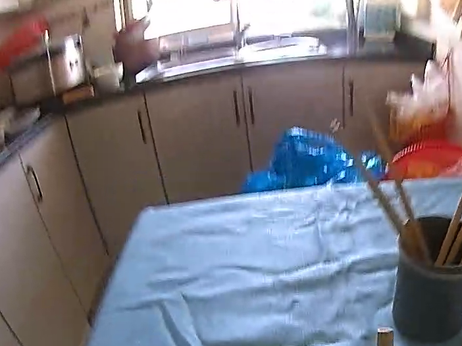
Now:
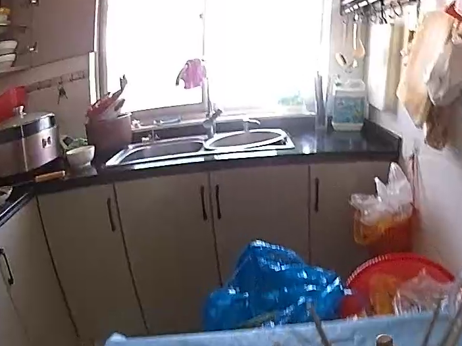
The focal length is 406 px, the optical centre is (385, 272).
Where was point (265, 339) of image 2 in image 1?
[307, 198]
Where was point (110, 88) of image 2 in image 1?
[136, 13]
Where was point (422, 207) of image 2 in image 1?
[457, 104]
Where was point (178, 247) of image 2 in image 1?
[210, 154]
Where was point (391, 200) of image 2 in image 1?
[427, 97]
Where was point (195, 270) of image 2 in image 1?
[228, 176]
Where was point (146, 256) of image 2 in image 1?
[178, 165]
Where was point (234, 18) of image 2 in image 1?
out of view
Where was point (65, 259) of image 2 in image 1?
[95, 176]
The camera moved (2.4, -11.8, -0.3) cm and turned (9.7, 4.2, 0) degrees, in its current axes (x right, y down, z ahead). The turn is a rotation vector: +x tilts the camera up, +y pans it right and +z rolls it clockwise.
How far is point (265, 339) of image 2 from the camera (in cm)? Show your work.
In image 1: (307, 198)
Lens distortion: too large to triangulate
Depth by eye ≈ 62.0 cm
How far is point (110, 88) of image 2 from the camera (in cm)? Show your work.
In image 1: (136, 13)
Lens distortion: too large to triangulate
Depth by eye ≈ 150.5 cm
